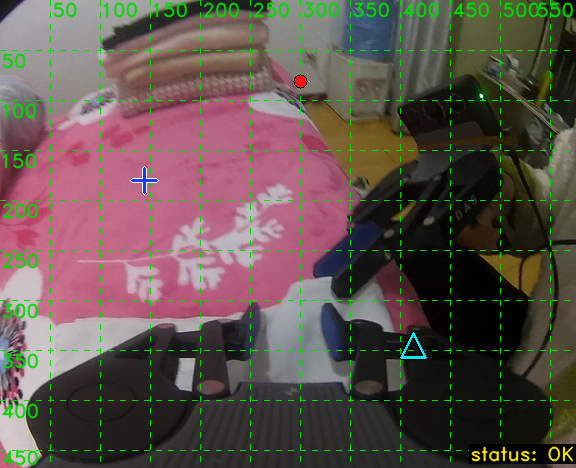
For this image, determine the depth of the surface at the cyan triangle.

8.0 cm

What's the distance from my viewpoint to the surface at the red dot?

129.4 cm

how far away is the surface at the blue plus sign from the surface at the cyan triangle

31.0 cm

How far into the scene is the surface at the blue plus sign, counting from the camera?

27.6 cm

